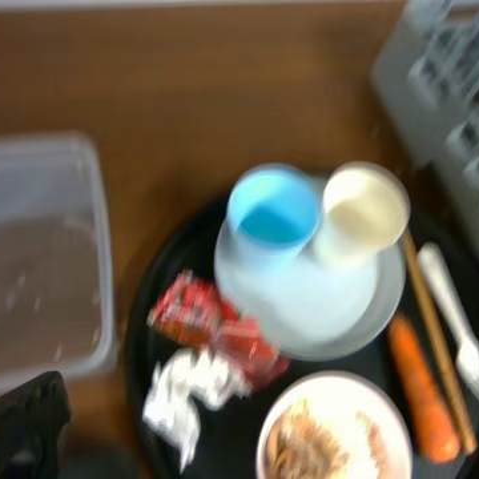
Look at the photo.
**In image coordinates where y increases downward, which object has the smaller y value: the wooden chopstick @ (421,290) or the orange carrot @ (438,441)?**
The wooden chopstick.

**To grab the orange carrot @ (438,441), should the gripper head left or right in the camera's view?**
Right.

